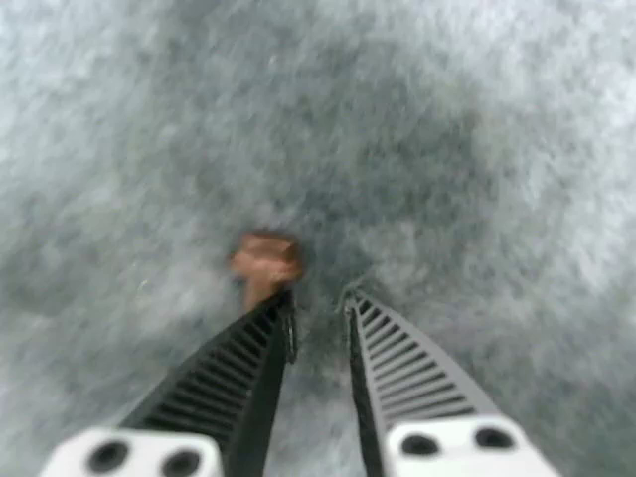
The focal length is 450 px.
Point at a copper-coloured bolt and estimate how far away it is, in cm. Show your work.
Pixel: (265, 260)
Opposite edges: (255, 232), (276, 292)
Size in pixels = sqrt((276 - 255)**2 + (292 - 232)**2) = 64 px
Real size ~ 1.6 cm
Depth = focal length * real size / size in pixels = 450 * 1.6 / 64 = 11.2 cm
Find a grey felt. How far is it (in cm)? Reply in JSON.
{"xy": [440, 144], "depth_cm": 11.1}
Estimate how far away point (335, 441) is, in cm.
12.5
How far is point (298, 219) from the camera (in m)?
0.12
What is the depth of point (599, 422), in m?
0.11
